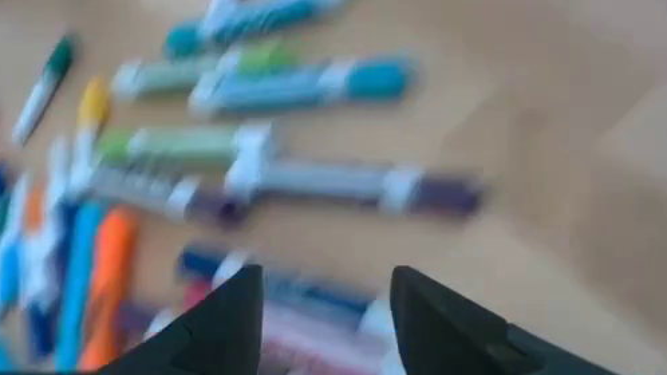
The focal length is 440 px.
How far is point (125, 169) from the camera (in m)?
0.271
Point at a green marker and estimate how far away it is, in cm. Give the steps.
Position in the image: (59, 60)
Edge pixels: (13, 141), (73, 38)
Size in the image = √((73 - 13)² + (141 - 38)²) = 119 px
Physical size ≈ 9.4 cm
Distance from the camera = focal length × physical size / size in the image = 440 × 9.4 / 119 = 34.8 cm
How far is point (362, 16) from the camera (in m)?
0.249
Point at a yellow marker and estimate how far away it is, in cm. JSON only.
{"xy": [95, 98], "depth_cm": 31.0}
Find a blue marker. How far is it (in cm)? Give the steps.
Position in the image: (368, 79)
Edge pixels: (299, 68), (302, 106)
Size in the image = √((302 - 299)² + (106 - 68)²) = 38 px
Physical size ≈ 2.0 cm
Distance from the camera = focal length × physical size / size in the image = 440 × 2.0 / 38 = 23.2 cm
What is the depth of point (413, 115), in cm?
21.8
